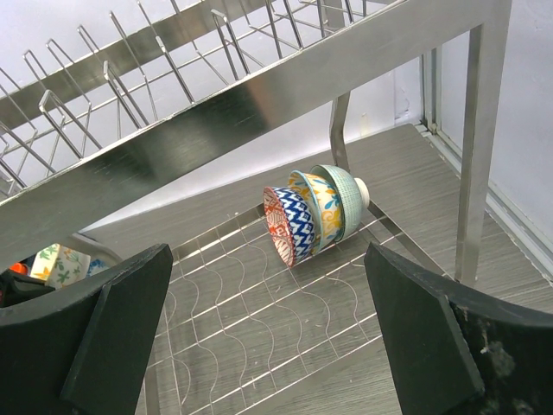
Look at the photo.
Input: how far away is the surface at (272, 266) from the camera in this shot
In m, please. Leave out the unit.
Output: 0.546
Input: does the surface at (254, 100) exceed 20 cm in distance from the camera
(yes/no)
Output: No.
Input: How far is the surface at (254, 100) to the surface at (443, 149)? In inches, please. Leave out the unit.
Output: 22.4
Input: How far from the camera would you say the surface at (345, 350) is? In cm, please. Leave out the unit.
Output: 41.7
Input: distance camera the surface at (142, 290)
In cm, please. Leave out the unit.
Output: 11.9
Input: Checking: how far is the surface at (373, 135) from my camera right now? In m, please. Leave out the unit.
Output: 0.705
